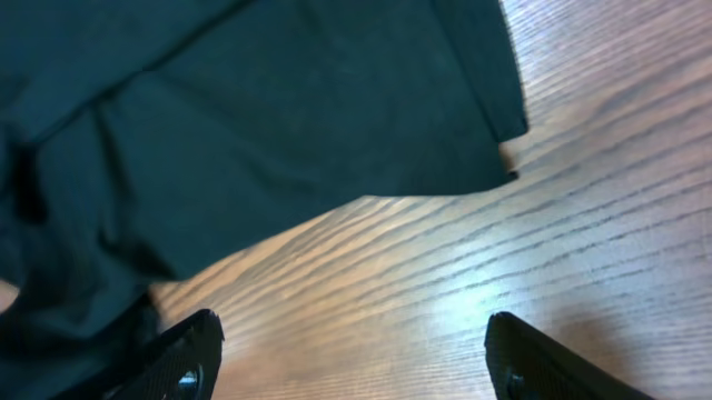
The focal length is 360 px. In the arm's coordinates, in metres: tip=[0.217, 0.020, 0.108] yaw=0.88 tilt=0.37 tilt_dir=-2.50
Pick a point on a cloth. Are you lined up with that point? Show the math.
Cloth: pixel (211, 117)
Going straight down, the gripper lands at: (428, 194)
Gap right in the picture ≈ -0.146 m
Gap up in the picture ≈ 0.035 m
Picture right, in the arm's axes = (cos(yaw), sin(yaw)) = (cos(0.88), sin(0.88)) = (0.637, 0.771)
Picture up, in the arm's axes = (-sin(yaw), cos(yaw)) = (-0.771, 0.637)
Move = gap right × picture right + gap up × picture up = -0.146 × (0.637, 0.771) + 0.035 × (-0.771, 0.637) = (-0.120, -0.090) m
New position = tip + move = (0.217, 0.020) + (-0.120, -0.090) = (0.097, -0.070) m
Distance to move = √((-0.120)² + (-0.090)²) = 0.150 m
Lined up (within 0.02 m)? 0.150 ≥ 0.02, so no
